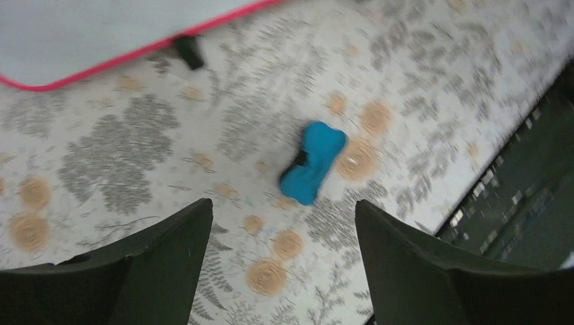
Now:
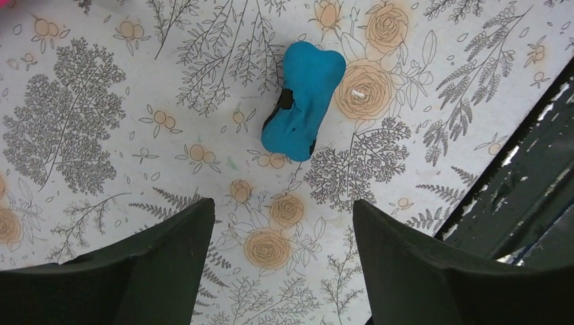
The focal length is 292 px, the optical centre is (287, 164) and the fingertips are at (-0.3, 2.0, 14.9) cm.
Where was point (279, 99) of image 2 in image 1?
[296, 158]
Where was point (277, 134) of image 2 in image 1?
[293, 183]
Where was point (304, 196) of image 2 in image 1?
[302, 234]
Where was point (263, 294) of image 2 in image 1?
[256, 319]
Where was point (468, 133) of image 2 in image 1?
[427, 198]
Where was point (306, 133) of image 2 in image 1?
[314, 184]
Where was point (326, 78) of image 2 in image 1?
[332, 148]
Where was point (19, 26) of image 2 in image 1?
[108, 79]
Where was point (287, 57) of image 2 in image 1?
[306, 129]
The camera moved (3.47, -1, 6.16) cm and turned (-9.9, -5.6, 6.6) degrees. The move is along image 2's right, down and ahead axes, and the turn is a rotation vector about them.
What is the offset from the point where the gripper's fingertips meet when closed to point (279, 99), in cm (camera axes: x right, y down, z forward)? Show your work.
In image 1: (296, 158)
Lens distortion: small
Without the rotation = (296, 158) rotated by (9.9, 5.6, -6.6) degrees = (321, 104)
Parallax in x = 321 - 279 = 42 px
Pixels from centre = 321 - 287 = 34 px
Depth = (focal length * move right - pixels from centre * move ahead) / parallax = (292 * 3.47 - 34 * 6.16) / 42 = (1013.24 - 209.44) / 42 = 803.8 / 42 = 19.1 cm
Right of the camera = (x - centre x) * depth / focal length = (279 - 287) * 19.1 / 292 = -0.5 cm
Down from the camera = (y - centre y) * depth / focal length = (99 - 164) * 19.1 / 292 = -4.3 cm
From the fingertips = (right, down, depth) - fingertips = (-0.5, -4.3, 19.1) - (-0.3, 2.0, 14.9) = (-0.2, -6.3, 4.2) cm
Would closing now pinch that exact spot? no
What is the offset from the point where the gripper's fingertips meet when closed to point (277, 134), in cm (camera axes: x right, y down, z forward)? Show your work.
In image 1: (293, 183)
Lens distortion: small
Without the rotation = (293, 183) rotated by (9.9, 5.6, -6.6) degrees = (321, 130)
Parallax in x = 321 - 277 = 44 px
Pixels from centre = 321 - 287 = 34 px
Depth = (focal length * move right - pixels from centre * move ahead) / parallax = (292 * 3.47 - 34 * 6.16) / 44 = (1013.24 - 209.44) / 44 = 803.8 / 44 = 18.3 cm
Right of the camera = (x - centre x) * depth / focal length = (277 - 287) * 18.3 / 292 = -0.6 cm
Down from the camera = (y - centre y) * depth / focal length = (134 - 164) * 18.3 / 292 = -1.9 cm
From the fingertips = (right, down, depth) - fingertips = (-0.6, -1.9, 18.3) - (-0.3, 2.0, 14.9) = (-0.3, -3.9, 3.4) cm
Would closing now pinch that exact spot? no
